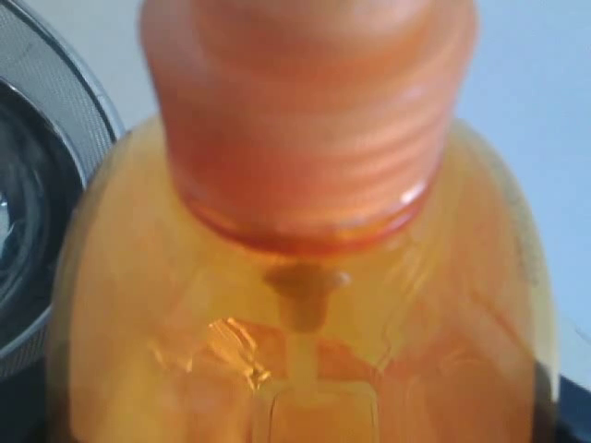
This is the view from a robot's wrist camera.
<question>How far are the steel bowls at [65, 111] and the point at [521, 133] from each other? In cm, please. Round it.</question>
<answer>~30 centimetres</answer>
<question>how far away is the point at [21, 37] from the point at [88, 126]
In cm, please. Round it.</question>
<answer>~5 centimetres</answer>
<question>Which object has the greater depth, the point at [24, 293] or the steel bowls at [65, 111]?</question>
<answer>the steel bowls at [65, 111]</answer>
